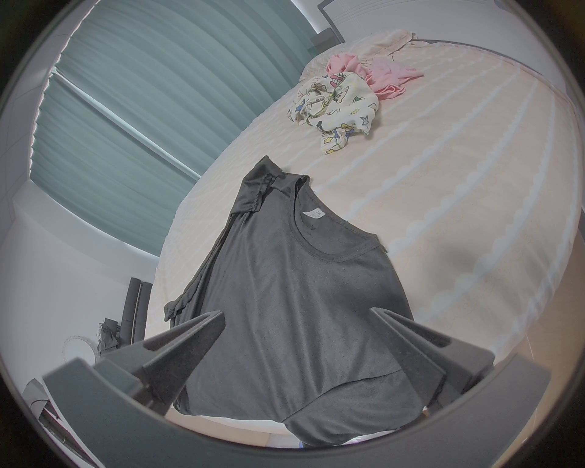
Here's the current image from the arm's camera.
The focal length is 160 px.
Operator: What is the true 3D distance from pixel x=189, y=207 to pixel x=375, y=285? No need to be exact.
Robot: 110cm
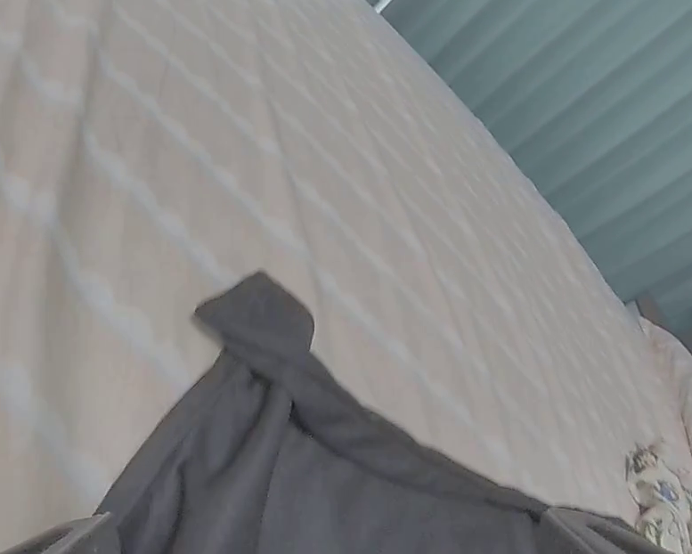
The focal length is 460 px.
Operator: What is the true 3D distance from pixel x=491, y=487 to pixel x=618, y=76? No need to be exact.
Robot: 141cm
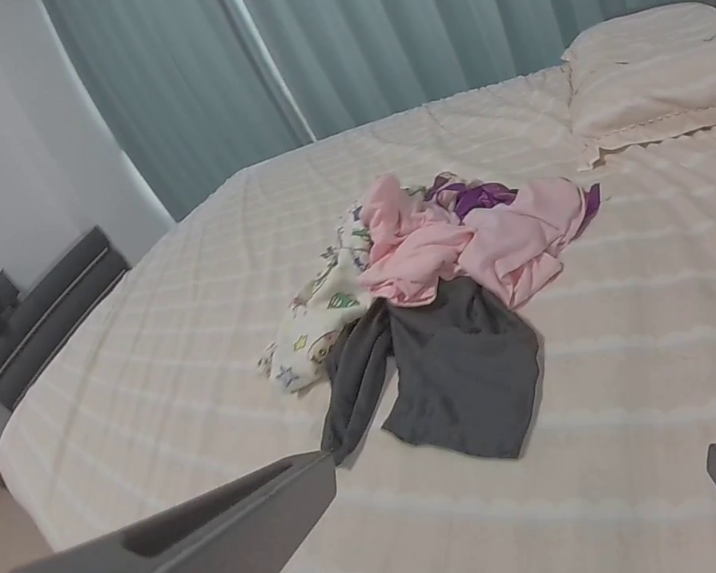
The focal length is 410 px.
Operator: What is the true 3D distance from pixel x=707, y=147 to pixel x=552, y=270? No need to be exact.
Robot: 32cm
